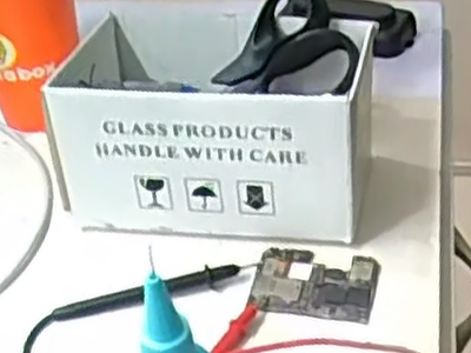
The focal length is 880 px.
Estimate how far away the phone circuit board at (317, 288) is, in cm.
49.1
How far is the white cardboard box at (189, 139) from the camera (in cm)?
53.7
